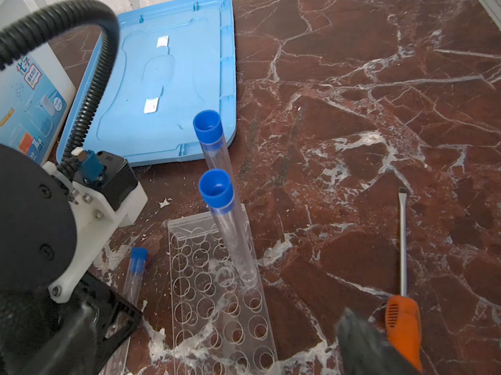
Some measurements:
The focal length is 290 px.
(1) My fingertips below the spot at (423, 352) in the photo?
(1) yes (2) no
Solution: 2
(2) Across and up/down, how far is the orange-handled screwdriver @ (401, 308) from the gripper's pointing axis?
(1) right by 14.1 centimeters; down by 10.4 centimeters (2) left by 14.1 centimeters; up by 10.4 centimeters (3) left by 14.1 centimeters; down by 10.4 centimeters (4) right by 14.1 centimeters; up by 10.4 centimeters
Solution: 1
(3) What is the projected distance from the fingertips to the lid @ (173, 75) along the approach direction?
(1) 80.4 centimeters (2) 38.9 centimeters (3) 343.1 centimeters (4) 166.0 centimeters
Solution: 2
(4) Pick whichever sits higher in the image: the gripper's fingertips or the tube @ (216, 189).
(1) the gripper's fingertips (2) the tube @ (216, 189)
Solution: 2
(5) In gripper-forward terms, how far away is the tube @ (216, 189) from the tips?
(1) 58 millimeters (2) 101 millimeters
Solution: 1
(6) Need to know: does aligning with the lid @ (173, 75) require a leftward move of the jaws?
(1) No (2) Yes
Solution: 2
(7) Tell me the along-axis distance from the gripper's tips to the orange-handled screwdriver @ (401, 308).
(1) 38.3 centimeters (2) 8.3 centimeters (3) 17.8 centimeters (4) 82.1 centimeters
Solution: 2
